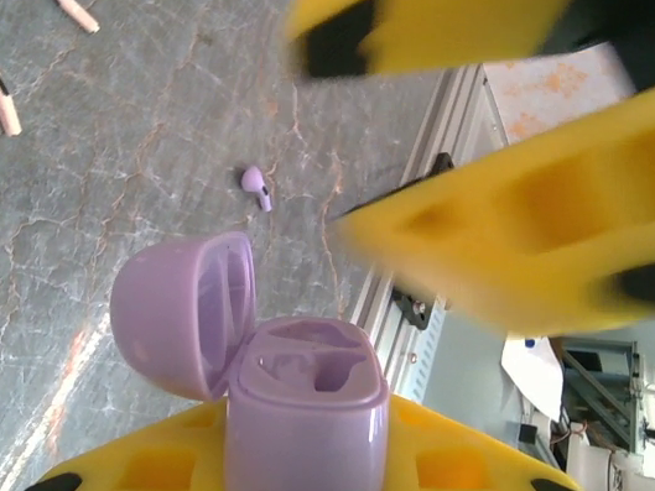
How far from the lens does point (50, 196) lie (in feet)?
0.67

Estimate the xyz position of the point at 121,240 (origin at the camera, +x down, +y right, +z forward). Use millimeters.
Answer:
(-2, -100, 231)

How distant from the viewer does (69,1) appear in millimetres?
206

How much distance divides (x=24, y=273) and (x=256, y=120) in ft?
0.56

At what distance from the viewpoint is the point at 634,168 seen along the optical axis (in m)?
0.06

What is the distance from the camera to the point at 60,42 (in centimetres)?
20.7

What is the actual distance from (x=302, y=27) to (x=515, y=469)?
73 millimetres

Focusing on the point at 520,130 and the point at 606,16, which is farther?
the point at 520,130

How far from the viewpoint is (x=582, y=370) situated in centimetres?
331.8

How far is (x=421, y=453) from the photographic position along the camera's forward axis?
0.07 m

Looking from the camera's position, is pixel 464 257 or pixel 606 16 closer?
pixel 464 257

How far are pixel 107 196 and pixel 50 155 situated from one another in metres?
0.03

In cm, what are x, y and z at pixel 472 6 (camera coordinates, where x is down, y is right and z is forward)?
(-4.3, 2.6, 8.9)

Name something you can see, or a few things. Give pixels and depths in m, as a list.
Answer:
- lilac charging case (305,440): 0.052 m

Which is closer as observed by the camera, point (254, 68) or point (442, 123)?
point (254, 68)

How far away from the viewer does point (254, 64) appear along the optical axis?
31.2 centimetres

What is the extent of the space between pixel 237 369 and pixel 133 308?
0.61 inches

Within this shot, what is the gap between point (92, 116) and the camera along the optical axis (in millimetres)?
220
